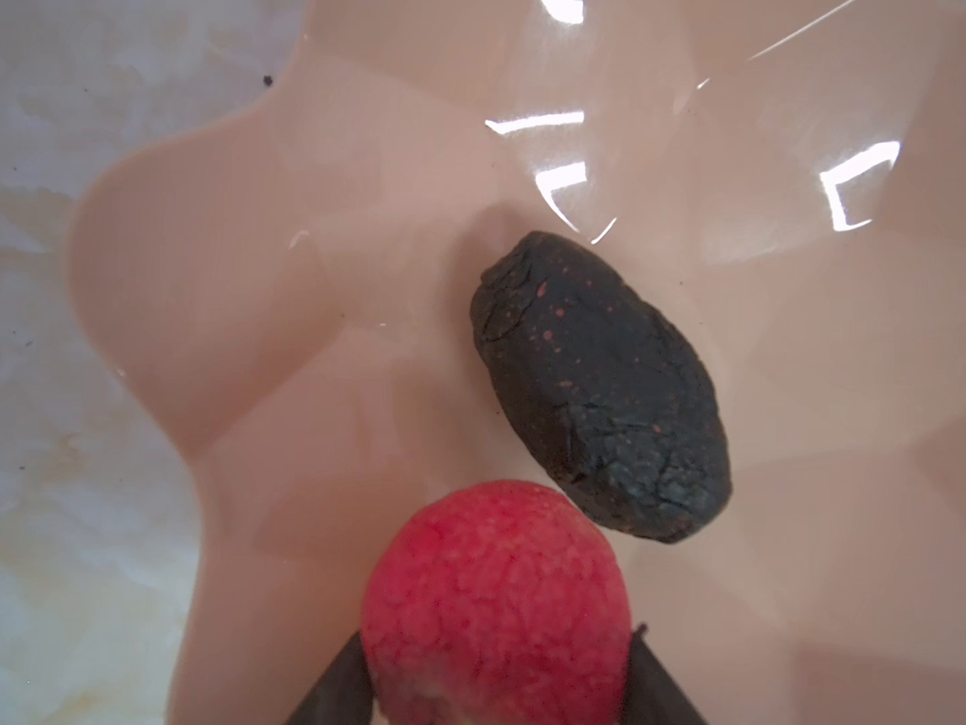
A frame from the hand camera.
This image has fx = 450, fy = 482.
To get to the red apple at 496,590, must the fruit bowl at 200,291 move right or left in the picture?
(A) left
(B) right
B
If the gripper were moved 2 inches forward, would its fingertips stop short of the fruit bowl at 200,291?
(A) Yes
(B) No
B
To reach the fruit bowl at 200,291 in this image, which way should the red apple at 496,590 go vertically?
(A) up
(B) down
A
